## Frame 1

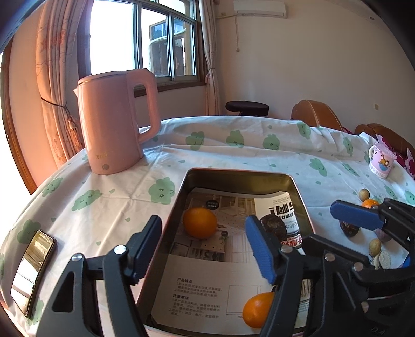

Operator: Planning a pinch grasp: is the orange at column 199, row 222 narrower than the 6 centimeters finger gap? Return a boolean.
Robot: true
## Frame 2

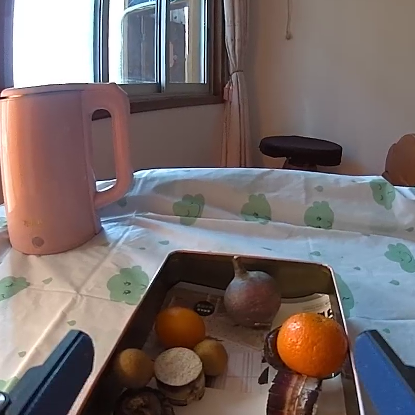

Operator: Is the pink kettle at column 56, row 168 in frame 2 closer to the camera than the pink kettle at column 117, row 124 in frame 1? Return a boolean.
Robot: false
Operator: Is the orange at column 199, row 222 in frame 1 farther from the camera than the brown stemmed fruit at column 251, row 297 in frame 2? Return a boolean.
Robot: false
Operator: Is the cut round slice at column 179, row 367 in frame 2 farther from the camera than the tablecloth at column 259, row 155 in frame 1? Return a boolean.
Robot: false
